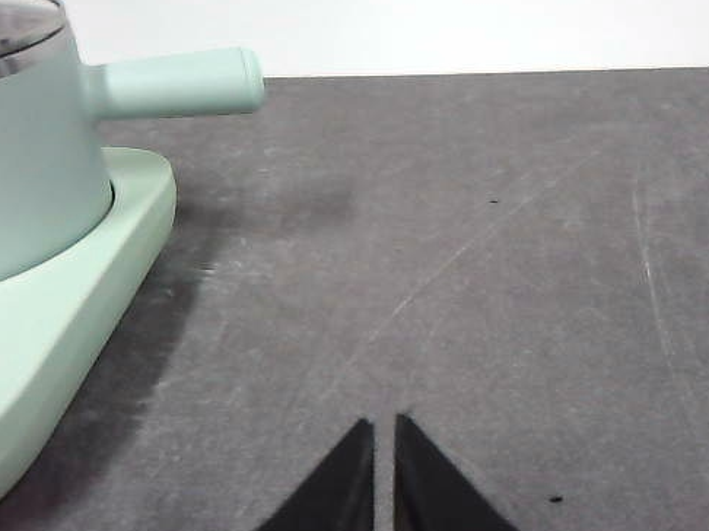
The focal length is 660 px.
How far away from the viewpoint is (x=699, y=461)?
25.3 cm

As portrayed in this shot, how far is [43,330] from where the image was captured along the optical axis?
10.04 inches

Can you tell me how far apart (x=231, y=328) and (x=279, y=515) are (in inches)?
10.22

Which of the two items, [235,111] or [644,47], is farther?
[644,47]

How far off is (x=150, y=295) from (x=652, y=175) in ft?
1.159

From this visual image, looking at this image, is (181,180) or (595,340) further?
(181,180)

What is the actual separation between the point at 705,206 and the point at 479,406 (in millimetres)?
250

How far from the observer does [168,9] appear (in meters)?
0.672

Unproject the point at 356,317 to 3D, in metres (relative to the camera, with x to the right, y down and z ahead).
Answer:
(0.001, 0.027, 0.344)

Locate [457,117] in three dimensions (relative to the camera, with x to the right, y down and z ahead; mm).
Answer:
(92, -132, 585)

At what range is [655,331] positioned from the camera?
1.056 ft

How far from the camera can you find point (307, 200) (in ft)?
1.512

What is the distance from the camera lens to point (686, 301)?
0.342 meters

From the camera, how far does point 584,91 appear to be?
635 millimetres

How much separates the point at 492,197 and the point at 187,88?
0.222 metres

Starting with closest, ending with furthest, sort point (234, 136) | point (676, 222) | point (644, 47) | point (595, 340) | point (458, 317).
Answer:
1. point (595, 340)
2. point (458, 317)
3. point (676, 222)
4. point (234, 136)
5. point (644, 47)

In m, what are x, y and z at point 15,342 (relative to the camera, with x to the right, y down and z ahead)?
(-0.125, 0.028, 0.249)

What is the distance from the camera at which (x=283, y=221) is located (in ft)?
1.433

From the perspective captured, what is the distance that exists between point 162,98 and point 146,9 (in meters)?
0.411

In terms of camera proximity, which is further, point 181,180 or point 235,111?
point 181,180

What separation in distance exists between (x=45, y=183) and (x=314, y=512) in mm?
247

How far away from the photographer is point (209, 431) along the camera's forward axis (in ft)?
0.920

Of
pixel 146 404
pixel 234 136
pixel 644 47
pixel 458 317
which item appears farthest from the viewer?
pixel 644 47
